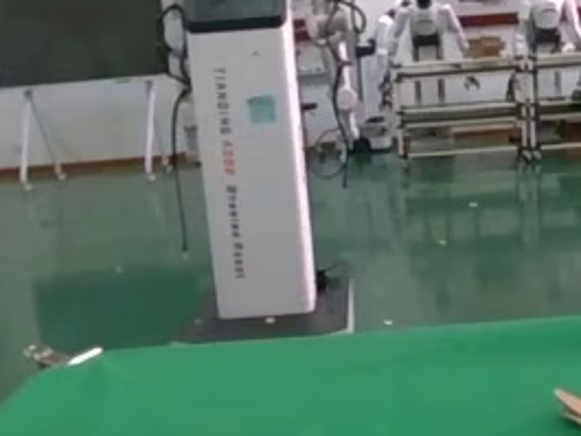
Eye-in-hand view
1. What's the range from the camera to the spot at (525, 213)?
About 4.41 m
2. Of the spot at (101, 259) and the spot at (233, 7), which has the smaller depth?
The spot at (233, 7)
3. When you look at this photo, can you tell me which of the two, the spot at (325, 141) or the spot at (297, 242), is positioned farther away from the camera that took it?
The spot at (325, 141)
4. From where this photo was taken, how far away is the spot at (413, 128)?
About 5.96 m
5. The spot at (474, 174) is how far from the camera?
About 5.34 m
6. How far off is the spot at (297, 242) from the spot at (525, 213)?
About 1.91 m
